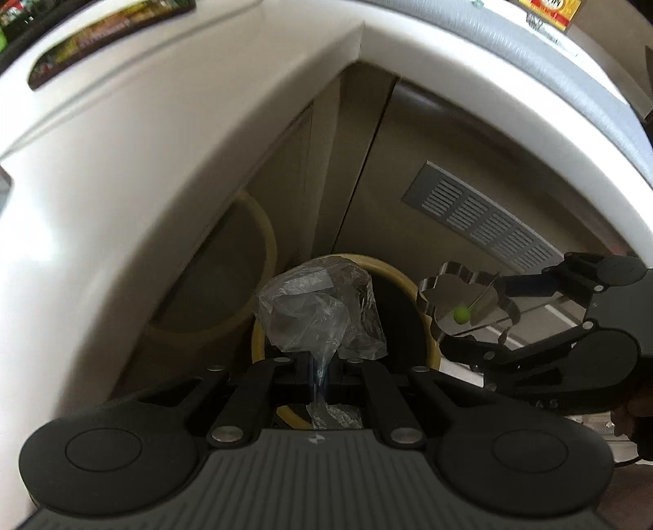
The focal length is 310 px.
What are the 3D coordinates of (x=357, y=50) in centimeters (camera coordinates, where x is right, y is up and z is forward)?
(3.1, 17.7, 19.5)

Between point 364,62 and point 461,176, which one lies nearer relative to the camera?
point 364,62

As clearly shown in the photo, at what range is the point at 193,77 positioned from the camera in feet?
0.458

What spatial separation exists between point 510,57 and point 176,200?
296mm

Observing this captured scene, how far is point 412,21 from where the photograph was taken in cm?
19.2

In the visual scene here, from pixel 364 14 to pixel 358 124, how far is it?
13.3 cm

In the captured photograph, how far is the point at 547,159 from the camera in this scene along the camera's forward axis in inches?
7.63

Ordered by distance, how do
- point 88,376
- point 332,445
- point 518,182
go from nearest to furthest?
1. point 332,445
2. point 88,376
3. point 518,182

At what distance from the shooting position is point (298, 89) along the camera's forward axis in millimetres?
156

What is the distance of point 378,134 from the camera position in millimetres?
305

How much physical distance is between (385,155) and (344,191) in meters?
0.104

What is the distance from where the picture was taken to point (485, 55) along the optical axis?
0.187 m

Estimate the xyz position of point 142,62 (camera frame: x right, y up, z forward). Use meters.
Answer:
(-0.122, 0.145, 0.146)

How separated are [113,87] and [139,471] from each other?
0.211m

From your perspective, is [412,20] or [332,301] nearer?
[332,301]

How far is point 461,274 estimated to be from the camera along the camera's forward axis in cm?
21.1

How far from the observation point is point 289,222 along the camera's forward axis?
36.1cm

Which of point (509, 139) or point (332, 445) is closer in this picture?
point (332, 445)

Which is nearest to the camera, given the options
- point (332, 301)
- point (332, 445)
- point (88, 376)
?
point (332, 445)

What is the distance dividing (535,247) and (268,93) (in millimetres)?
355

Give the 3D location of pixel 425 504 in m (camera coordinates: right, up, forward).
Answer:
(0.017, -0.038, 0.036)

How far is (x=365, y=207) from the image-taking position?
432 millimetres

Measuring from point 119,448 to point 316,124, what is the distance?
296 millimetres
